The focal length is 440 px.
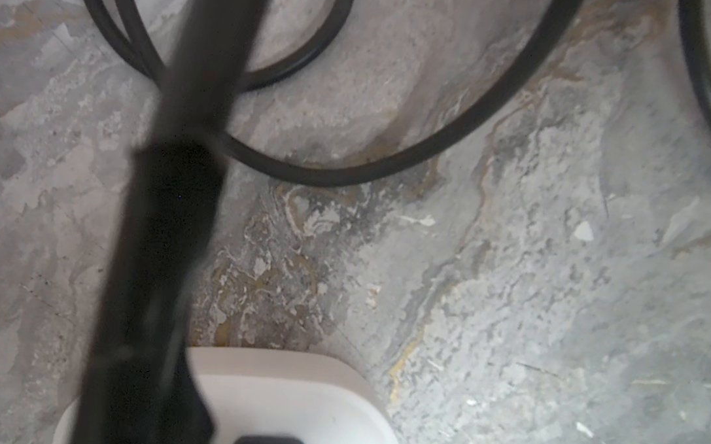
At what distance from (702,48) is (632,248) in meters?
0.050

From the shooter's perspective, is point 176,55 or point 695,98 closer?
point 176,55

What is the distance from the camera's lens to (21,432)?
0.120 meters

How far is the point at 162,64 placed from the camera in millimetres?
125

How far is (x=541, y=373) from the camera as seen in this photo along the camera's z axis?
14.5 cm

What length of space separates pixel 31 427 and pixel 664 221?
8.08 inches

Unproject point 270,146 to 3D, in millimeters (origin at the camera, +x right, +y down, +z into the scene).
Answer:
(-26, -21, 132)

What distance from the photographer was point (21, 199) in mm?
121

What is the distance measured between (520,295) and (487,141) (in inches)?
1.73

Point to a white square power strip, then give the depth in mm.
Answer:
(362, 427), 116 mm

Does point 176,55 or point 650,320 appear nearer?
point 176,55

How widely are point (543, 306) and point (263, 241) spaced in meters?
0.086

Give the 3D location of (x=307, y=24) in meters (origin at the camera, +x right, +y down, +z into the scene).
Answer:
(-0.015, -0.052, 0.133)

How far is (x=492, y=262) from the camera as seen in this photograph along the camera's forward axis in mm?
142

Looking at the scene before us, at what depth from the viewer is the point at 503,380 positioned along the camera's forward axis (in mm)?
143

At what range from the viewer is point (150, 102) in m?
0.126

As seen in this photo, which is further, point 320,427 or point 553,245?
point 553,245

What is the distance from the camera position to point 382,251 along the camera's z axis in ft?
0.451
